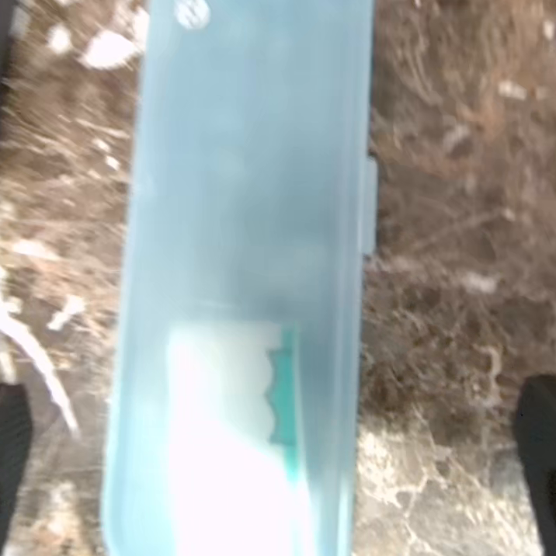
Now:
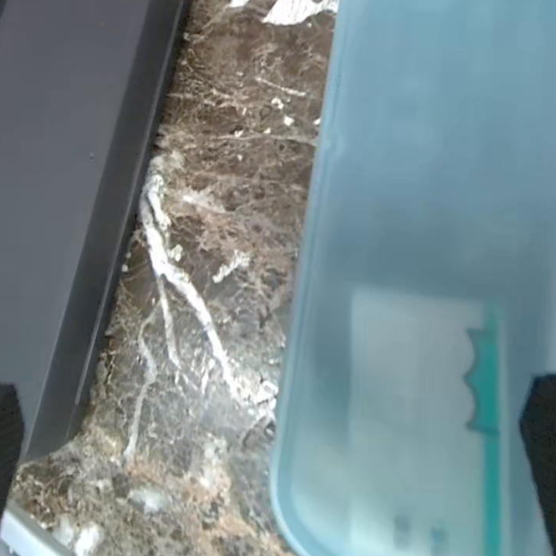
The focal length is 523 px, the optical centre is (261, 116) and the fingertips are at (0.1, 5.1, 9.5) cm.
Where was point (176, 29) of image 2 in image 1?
out of view
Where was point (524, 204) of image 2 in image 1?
[309, 227]
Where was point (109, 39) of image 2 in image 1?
out of view
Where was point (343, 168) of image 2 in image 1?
[153, 209]
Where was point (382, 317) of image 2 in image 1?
[194, 348]
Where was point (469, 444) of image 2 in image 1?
[272, 458]
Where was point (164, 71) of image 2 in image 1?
out of view
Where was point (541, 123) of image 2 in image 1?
[320, 151]
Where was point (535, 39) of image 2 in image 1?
[312, 75]
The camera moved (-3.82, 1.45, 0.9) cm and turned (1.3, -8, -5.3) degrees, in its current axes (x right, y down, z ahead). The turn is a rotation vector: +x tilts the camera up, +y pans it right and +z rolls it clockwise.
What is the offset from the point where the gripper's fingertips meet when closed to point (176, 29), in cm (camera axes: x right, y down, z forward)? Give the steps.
Match in image 1: out of view, so can't triangulate
Depth ≈ 19.8 cm
Right of the camera ≈ -3.2 cm
Down from the camera ≈ -3.1 cm
Offset = (right, down, depth) - fingertips = (-3.2, -3.1, 19.8) - (0.1, 5.1, 9.5) = (-3.3, -8.2, 10.3) cm
Would closing now pinch that exact spot? no
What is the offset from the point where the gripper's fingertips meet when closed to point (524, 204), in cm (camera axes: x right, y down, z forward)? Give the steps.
Match in image 1: (309, 227)
Lens distortion: small
Without the rotation = (309, 227) rotated by (-1.3, 8, 5.3) degrees = (373, 250)
Shift in x = 373 - 524 = -151 px
Pixels from centre = 373 - 261 = 112 px
Depth = (focal length * move right - pixels from centre * move ahead) / shift = (523 * (-3.82) - 112 * 0.9) / (-151) = (-1997.86 - 100.8) / (-151) = -2098.66 / (-151) = 13.9 cm
Right of the camera = (x - centre x) * depth / focal length = (524 - 261) * 13.9 / 523 = 7.0 cm
Down from the camera = (y - centre y) * depth / focal length = (204 - 116) * 13.9 / 523 = 2.3 cm
Offset = (right, down, depth) - fingertips = (7.0, 2.3, 13.9) - (0.1, 5.1, 9.5) = (6.9, -2.8, 4.4) cm
Would closing now pinch that exact spot? no
